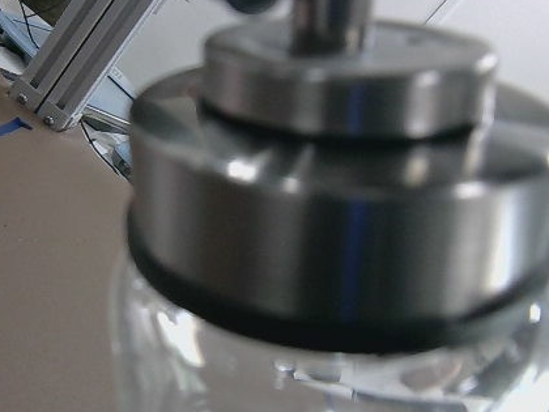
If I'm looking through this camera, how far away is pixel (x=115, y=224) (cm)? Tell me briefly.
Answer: The distance between the lens and pixel (x=115, y=224) is 55.0 centimetres.
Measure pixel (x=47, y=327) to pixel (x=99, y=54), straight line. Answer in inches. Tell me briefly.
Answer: From pixel (x=47, y=327) to pixel (x=99, y=54) it is 11.7 inches.
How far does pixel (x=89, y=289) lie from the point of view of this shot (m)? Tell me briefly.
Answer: Looking through the camera, pixel (x=89, y=289) is about 0.441 metres away.
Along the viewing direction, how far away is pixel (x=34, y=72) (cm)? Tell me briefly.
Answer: The camera is separated from pixel (x=34, y=72) by 57.7 centimetres.
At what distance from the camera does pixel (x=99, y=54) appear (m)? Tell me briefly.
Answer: The estimated depth of pixel (x=99, y=54) from the camera is 0.572 metres.
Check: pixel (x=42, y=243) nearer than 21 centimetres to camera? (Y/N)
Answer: N
